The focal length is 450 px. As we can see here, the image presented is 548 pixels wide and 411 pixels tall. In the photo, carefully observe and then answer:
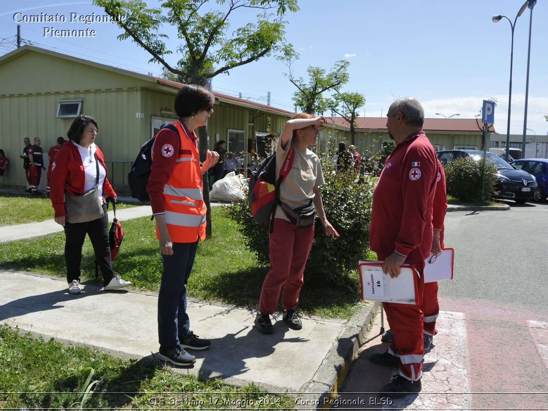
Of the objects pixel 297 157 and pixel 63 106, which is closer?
pixel 297 157

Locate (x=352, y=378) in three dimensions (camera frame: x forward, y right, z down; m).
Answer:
(3.65, 0.63, 1.40)

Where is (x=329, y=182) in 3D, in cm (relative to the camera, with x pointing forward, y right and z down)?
(522, 65, -27)

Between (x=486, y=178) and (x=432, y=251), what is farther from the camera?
(x=486, y=178)

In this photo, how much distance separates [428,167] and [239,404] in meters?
2.01

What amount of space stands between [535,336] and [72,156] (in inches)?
202

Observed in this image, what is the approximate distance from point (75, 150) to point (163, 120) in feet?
34.9

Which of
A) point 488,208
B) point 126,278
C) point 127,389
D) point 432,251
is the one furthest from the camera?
point 488,208

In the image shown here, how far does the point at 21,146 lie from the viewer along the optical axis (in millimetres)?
16277

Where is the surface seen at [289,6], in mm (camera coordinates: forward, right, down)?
(8751, 294, -3870)

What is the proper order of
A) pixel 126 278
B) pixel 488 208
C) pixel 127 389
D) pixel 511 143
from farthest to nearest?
pixel 511 143
pixel 488 208
pixel 126 278
pixel 127 389

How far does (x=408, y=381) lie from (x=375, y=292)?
2.31 feet

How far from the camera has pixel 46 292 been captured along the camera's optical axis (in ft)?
16.4

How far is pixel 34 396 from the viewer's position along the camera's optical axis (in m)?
2.86

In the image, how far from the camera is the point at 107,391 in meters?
3.02

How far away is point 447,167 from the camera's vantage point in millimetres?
15912

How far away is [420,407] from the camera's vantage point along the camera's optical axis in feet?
10.4

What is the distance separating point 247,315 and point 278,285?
0.70 meters

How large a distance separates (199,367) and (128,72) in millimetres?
12396

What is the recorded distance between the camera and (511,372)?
11.9 ft

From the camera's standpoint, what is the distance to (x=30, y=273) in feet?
18.8

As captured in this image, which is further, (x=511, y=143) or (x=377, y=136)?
(x=511, y=143)

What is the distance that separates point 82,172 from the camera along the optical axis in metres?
4.94
